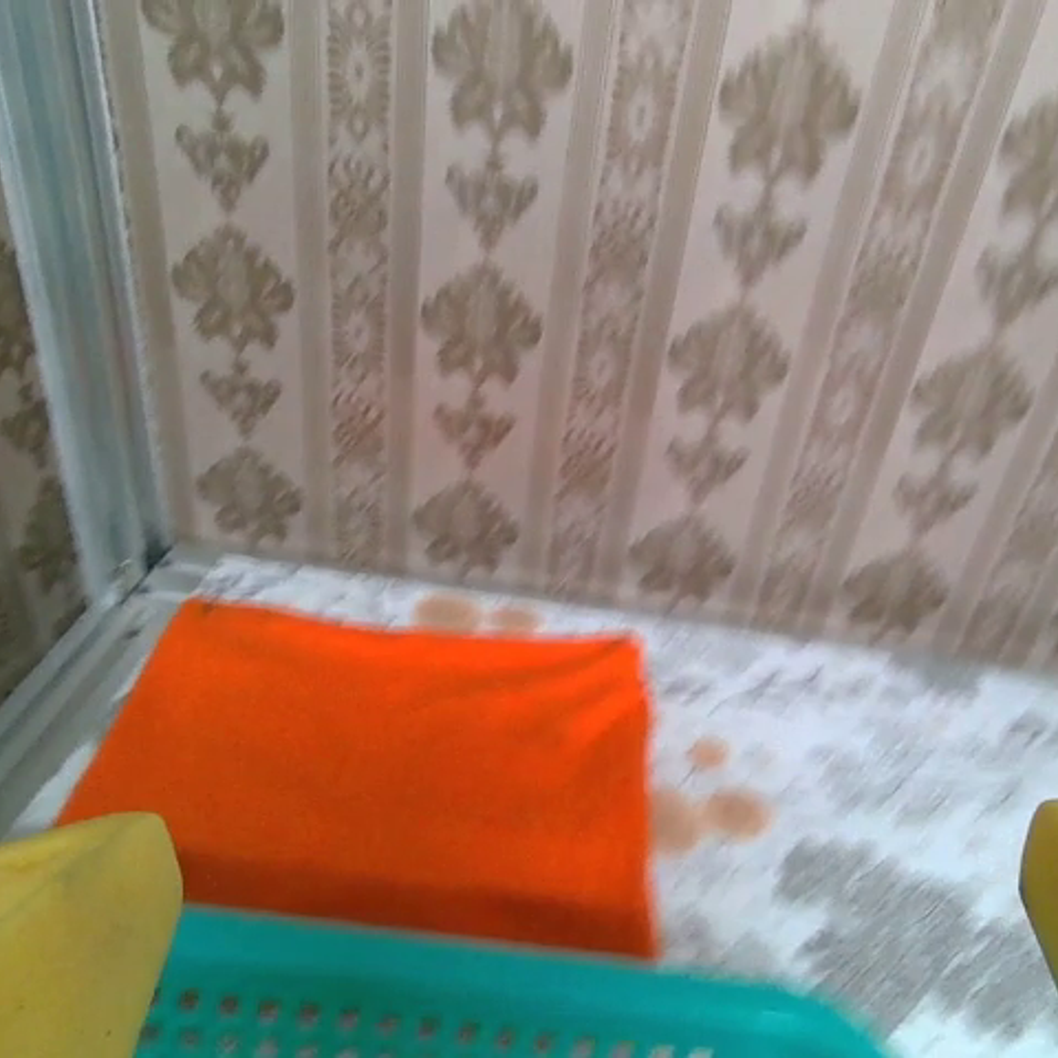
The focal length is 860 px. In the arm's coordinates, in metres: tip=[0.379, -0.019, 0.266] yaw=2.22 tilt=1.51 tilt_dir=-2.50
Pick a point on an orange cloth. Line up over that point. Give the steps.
Orange cloth: at (413, 781)
Going straight down, the gripper lands: below the picture
Offset right in the picture ≈ -0.049 m
Offset up in the picture ≈ 0.210 m
Picture right, in the arm's axes = (cos(yaw), sin(yaw)) = (cos(2.22), sin(2.22)) = (-0.605, 0.797)
Picture up, in the arm's axes = (-sin(yaw), cos(yaw)) = (-0.797, -0.605)
Move = offset right × picture right + offset up × picture up = -0.049 × (-0.605, 0.797) + 0.210 × (-0.797, -0.605) = (-0.138, -0.166) m
Goal = tip + move = (0.379, -0.019) + (-0.138, -0.166) = (0.241, -0.185) m
Length of the move = √((-0.138)² + (-0.166)²) = 0.216 m
Lined up before moving (within 0.02 m)? 0.216 ≥ 0.02, so no
